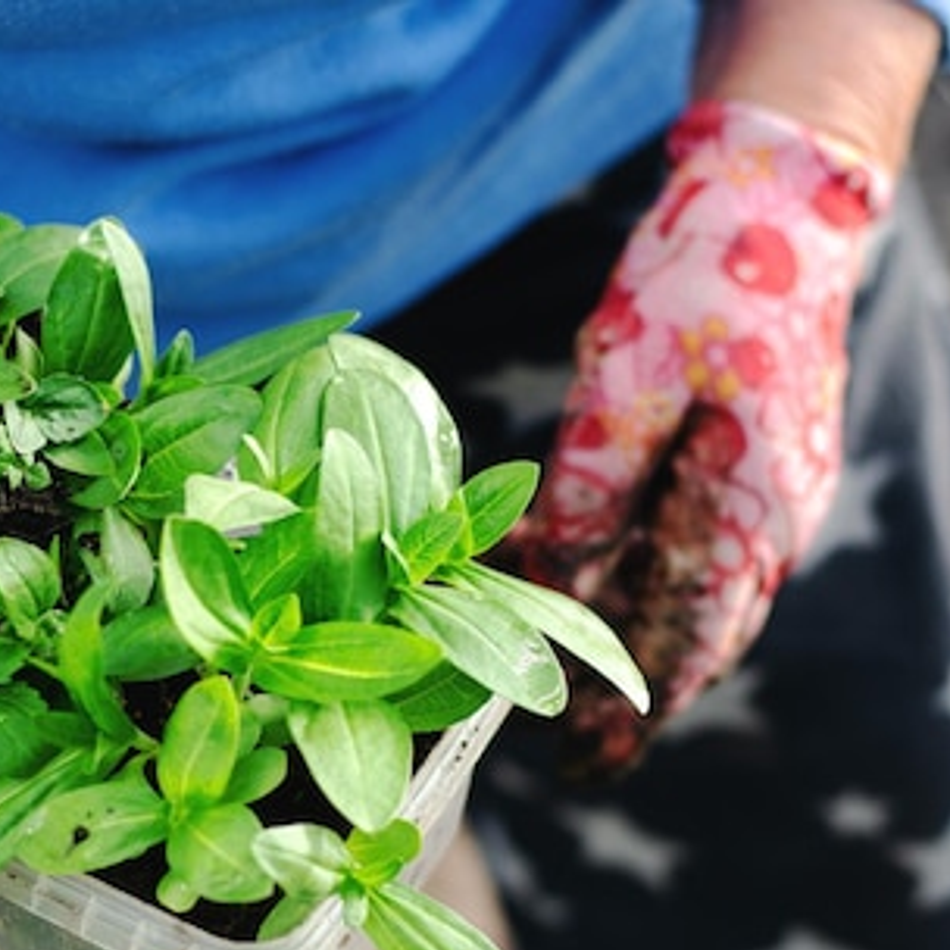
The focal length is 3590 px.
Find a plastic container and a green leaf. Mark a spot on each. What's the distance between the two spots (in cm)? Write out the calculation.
Plastic container: at (48, 920), depth ≈ 84.2 cm
Green leaf: at (345, 660), depth ≈ 79.0 cm
Difference in the image plane ≈ 9.1 cm
Depth difference = 84.2 - 79.0 = 5.2 cm
Distance = sqrt(difference in the image plane^2 + depth difference^2) = sqrt(9.1^2 + 5.2^2) = 10.5 cm
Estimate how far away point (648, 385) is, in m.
0.988
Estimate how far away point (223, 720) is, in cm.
78.4
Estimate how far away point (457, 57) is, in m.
1.037
